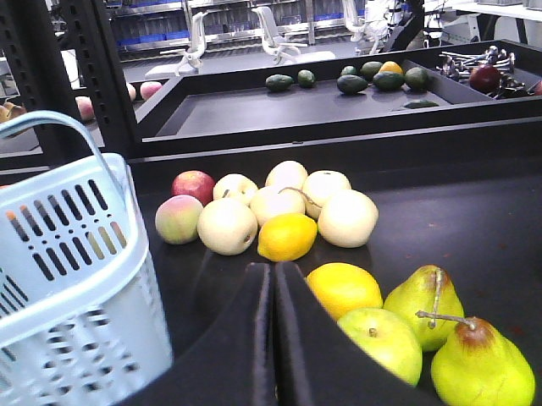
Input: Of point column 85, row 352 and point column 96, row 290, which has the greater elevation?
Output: Point column 96, row 290.
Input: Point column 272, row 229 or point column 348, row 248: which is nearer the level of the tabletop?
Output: Point column 348, row 248.
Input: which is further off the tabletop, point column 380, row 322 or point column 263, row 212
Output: Point column 380, row 322.
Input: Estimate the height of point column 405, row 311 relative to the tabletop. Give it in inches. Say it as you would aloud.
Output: Two inches.
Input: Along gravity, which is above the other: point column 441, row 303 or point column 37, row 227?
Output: Point column 37, row 227.
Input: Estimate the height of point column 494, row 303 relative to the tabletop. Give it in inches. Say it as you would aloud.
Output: Zero inches.
